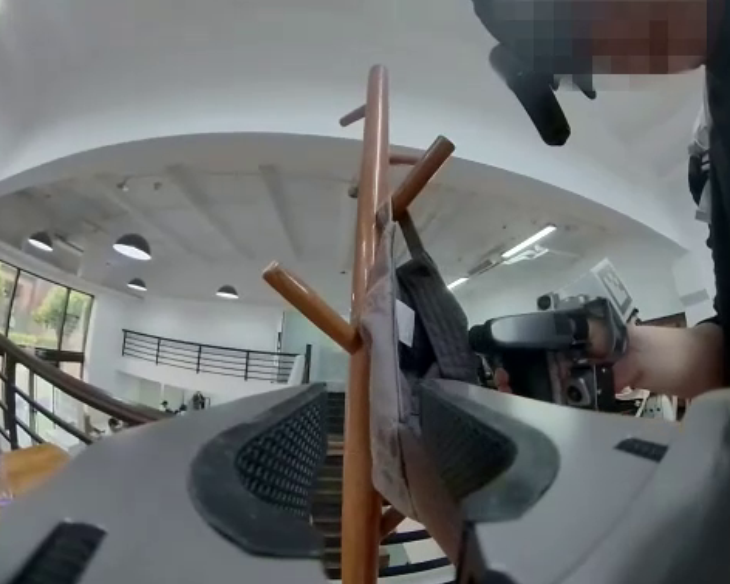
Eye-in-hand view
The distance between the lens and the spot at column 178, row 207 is 135 inches.
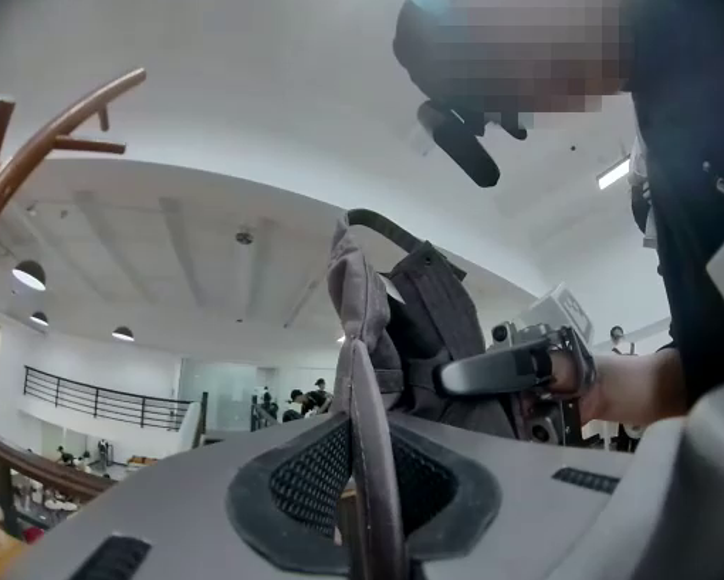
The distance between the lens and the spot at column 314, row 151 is 41 inches.
